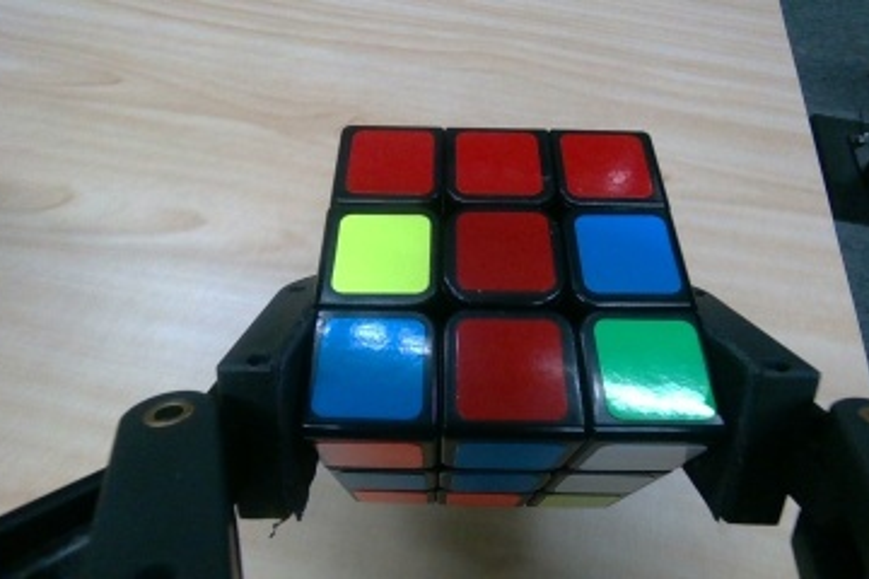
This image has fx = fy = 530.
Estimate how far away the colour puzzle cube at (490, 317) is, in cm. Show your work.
True size ≈ 5.2 cm
Endpoints: (316, 314), (698, 321)
Size in the image = √((698 − 316)² + (321 − 314)²) = 382 px
Distance from the camera = focal length × true size ÷ size in the image = 530 × 5.2 ÷ 382 = 7.2 cm
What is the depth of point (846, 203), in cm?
102.7
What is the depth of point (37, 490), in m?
0.135
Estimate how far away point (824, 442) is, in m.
0.063
